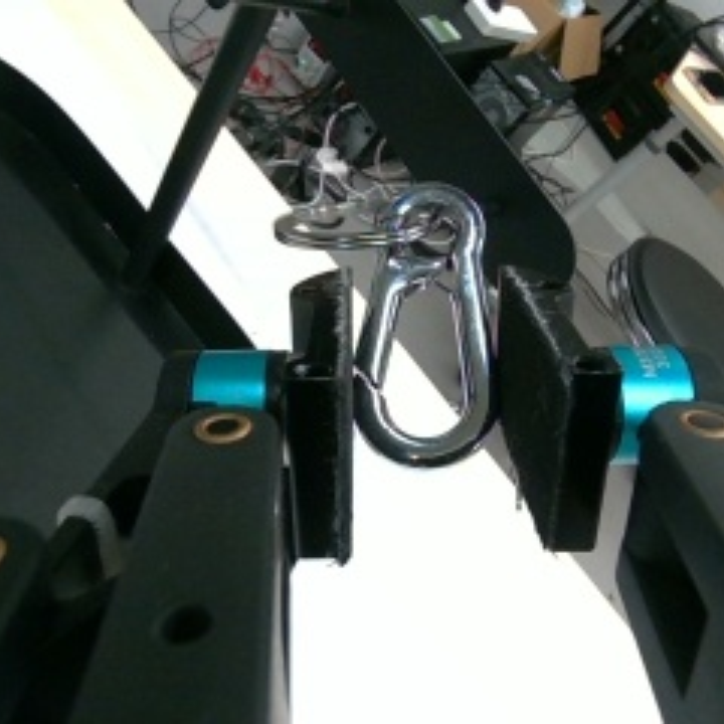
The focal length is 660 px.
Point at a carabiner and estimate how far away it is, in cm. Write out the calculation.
Position in the image: (411, 263)
Opposite edges: (425, 185), (425, 466)
Size in pixels = 466 − 185 = 281 px
True size ≈ 4.9 cm
Distance = focal length × true size / size in pixels = 660 × 4.9 / 281 = 11.5 cm
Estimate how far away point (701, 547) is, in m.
0.062
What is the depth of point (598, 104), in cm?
248.3
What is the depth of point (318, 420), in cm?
8.6
